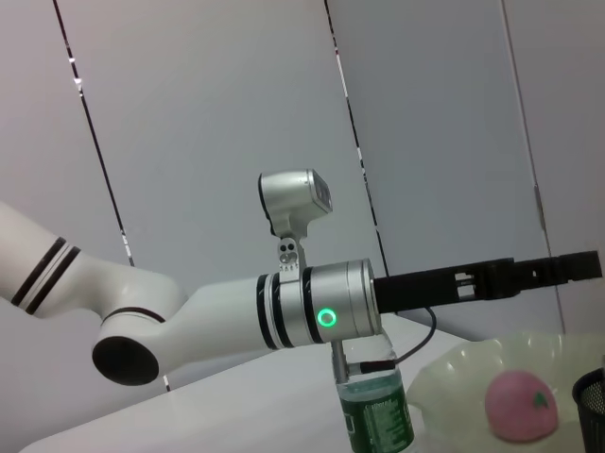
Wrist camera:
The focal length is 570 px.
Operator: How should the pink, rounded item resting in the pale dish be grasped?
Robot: Gently, with light pressure around its sides.
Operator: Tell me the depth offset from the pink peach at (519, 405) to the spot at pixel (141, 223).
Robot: Around 13.1 inches, I think.
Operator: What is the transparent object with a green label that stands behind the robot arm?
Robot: A plastic bottle.
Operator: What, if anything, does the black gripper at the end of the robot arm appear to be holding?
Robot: The gripper does not appear to be holding anything.
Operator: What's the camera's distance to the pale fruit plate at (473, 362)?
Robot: About 23.9 inches.
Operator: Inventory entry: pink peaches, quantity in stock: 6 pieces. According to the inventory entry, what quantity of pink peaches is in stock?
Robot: 6 pieces.
